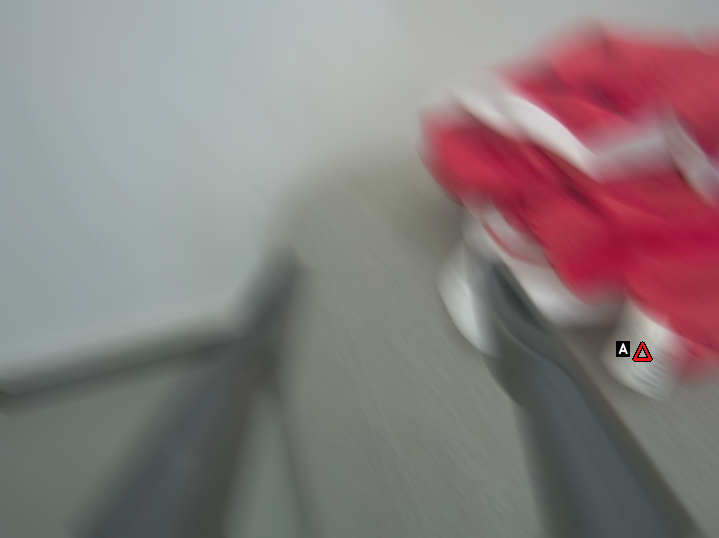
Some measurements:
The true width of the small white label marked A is 0.02 m.
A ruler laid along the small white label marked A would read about 0.03 m.
